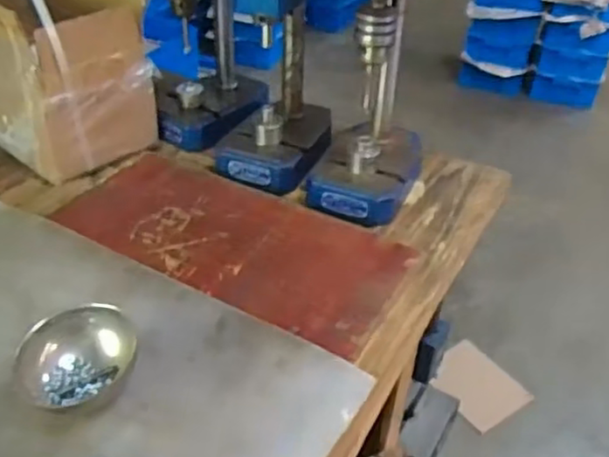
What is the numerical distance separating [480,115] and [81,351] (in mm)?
1974

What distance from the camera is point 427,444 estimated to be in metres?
1.210

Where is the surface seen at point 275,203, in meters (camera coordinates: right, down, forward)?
(-0.037, -0.033, 0.858)

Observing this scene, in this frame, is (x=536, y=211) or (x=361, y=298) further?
(x=536, y=211)

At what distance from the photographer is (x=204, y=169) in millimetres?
916

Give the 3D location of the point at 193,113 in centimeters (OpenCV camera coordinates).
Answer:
(-17.0, -17.7, 101.8)

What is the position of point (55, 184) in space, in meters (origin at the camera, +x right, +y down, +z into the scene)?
(-0.342, -0.060, 0.914)

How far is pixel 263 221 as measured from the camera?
0.827 m

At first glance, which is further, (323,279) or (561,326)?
(561,326)

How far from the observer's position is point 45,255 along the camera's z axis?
754 millimetres

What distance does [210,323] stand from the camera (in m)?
0.703

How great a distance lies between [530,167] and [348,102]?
1.048 metres

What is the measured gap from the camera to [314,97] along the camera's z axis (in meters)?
0.984

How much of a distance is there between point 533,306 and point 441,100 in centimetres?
109.4

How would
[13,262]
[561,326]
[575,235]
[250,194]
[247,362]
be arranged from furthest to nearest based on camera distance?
[575,235]
[561,326]
[250,194]
[13,262]
[247,362]

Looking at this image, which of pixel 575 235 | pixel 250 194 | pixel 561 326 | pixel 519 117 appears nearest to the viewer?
pixel 250 194

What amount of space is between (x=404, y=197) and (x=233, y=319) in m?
0.326

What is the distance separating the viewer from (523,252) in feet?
5.516

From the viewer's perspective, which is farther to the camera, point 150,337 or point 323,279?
point 323,279

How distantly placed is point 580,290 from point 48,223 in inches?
50.25

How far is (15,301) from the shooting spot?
2.293ft

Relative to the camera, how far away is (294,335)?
0.677m

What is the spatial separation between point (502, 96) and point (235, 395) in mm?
2026
